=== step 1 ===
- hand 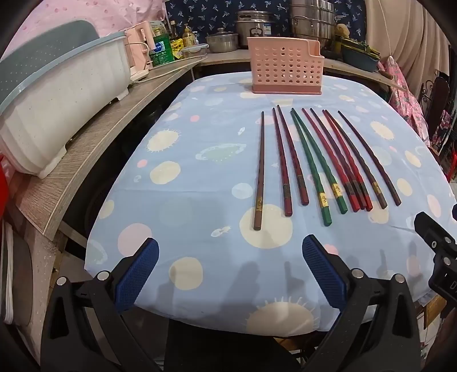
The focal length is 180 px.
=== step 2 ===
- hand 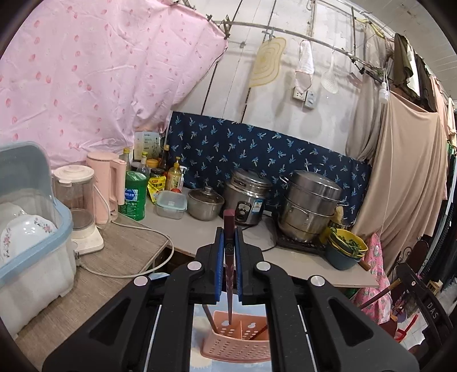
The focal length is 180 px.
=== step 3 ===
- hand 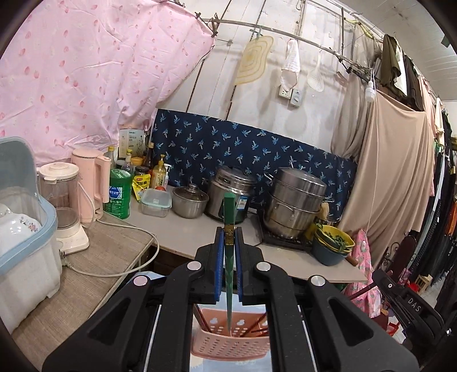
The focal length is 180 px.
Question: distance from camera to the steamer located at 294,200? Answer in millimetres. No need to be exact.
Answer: 767

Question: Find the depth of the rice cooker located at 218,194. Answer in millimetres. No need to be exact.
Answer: 882

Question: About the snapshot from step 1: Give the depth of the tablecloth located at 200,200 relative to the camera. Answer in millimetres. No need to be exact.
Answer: 208

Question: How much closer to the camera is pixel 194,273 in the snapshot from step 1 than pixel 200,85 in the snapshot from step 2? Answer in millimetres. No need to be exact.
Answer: 974

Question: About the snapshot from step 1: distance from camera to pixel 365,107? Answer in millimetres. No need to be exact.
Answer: 320

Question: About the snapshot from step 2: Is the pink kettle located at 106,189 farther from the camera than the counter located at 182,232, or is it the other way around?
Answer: counter

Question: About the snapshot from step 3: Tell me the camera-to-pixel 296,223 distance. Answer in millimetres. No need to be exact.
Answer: 789

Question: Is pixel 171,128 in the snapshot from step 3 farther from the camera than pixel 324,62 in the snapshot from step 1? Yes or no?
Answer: yes

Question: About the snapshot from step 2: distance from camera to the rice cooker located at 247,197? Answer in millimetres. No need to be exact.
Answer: 864

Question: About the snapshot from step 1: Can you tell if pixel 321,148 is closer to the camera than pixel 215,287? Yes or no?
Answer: no

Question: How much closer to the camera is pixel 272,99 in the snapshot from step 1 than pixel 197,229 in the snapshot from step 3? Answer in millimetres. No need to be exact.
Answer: 428

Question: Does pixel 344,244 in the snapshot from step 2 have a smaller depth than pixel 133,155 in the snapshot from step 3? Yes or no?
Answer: yes

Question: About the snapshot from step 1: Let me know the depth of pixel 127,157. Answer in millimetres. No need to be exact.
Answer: 597

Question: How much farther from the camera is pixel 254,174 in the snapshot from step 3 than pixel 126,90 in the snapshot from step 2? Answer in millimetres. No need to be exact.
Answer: 527

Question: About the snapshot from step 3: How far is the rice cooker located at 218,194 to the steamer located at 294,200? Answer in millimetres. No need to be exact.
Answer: 371

